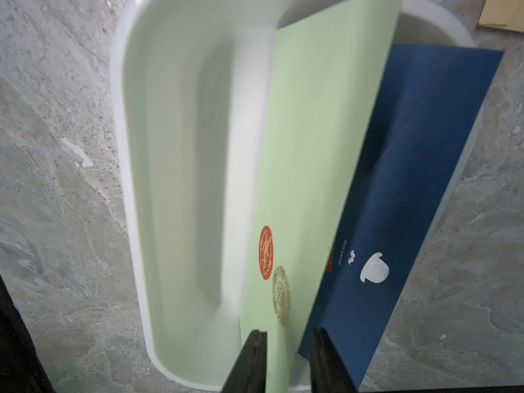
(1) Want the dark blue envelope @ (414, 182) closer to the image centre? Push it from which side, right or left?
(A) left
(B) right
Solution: B
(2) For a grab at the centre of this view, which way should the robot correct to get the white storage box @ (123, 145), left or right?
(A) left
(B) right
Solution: A
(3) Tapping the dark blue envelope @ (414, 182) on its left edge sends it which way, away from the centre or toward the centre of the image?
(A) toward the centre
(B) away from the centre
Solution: B
